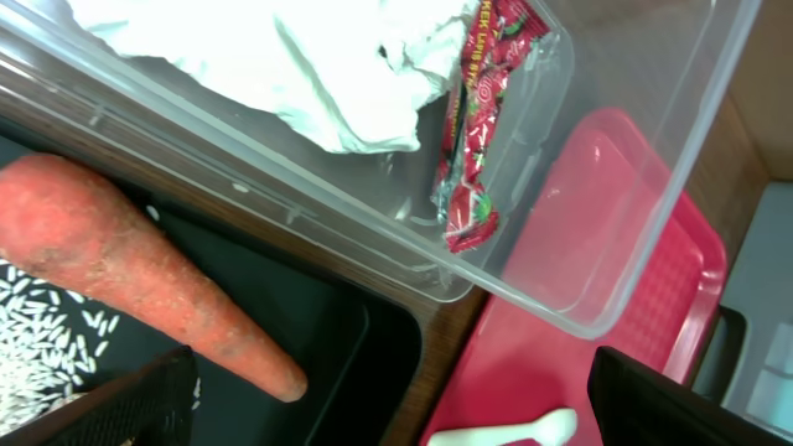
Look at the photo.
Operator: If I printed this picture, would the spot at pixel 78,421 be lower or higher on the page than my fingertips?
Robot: The spot at pixel 78,421 is lower in the picture.
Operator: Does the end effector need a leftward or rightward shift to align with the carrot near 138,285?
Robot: In the photo, the carrot near 138,285 is found to the left of the gripper.
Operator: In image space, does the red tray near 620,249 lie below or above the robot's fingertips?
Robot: The red tray near 620,249 appears above the robot's fingertips in the picture.
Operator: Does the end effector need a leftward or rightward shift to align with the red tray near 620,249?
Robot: In the photo, the red tray near 620,249 is found to the right of the gripper.
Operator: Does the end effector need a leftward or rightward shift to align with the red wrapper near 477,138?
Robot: In the photo, the red wrapper near 477,138 is found to the right of the gripper.
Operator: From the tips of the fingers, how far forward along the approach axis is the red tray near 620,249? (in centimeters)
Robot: The red tray near 620,249 lies ahead of the gripper tips, along the gripper axis, by 7.5 centimeters.
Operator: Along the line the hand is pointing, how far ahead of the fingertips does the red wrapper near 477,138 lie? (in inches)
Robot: The axial distance from the jaws to the red wrapper near 477,138 is 5.5 inches.
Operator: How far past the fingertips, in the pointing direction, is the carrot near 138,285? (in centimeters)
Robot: Projected onto the approach axis, the distance from the fingertips to the carrot near 138,285 comes to 4.4 centimeters.
